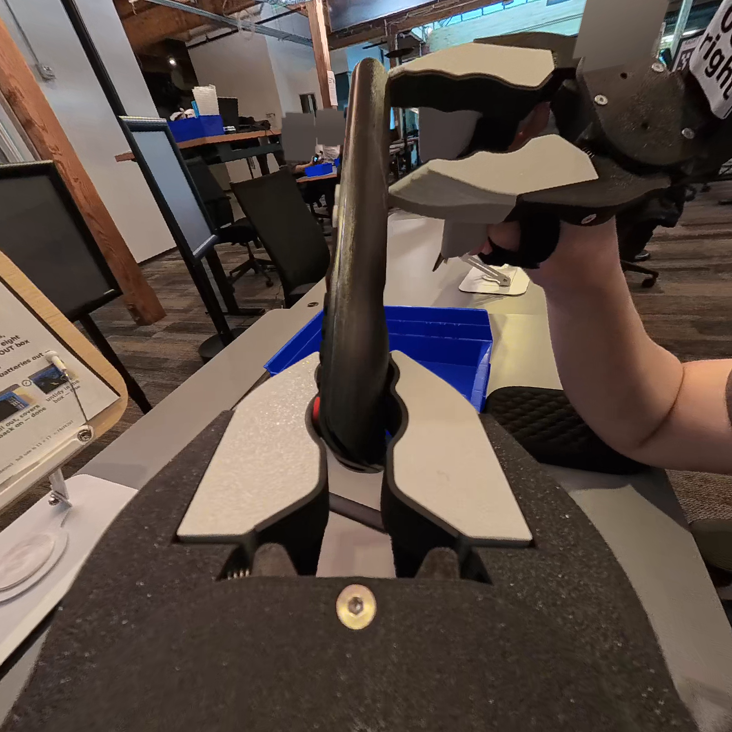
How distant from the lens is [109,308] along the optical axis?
3323mm

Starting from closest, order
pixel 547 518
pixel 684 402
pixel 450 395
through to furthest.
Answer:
pixel 547 518 < pixel 450 395 < pixel 684 402

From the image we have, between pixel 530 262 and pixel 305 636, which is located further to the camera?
pixel 530 262

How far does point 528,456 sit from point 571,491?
0.357 m

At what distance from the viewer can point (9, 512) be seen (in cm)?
135.4

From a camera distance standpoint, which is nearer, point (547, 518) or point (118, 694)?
point (118, 694)

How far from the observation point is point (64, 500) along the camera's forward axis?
0.418 m

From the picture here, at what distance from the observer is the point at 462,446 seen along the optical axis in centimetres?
8.3

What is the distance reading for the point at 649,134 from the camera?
0.505 feet

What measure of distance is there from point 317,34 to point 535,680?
7.083m

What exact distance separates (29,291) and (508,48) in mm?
455

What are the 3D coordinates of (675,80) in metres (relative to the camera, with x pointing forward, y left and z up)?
(0.164, -0.148, 0.135)

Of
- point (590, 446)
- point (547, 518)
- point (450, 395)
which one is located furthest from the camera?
point (590, 446)

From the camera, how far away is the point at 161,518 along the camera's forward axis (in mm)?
63

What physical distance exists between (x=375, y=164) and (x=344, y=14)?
7.158 metres

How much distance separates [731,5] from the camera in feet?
0.459

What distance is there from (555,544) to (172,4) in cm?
668.5

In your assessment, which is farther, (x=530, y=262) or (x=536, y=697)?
(x=530, y=262)

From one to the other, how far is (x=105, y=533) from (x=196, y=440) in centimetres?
2.6

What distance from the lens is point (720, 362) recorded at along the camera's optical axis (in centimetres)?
29.7

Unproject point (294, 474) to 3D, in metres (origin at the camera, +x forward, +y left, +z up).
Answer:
(0.074, 0.016, -0.025)

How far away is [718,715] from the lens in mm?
218

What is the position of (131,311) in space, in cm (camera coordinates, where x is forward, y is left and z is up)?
(278.2, 199.4, 45.7)
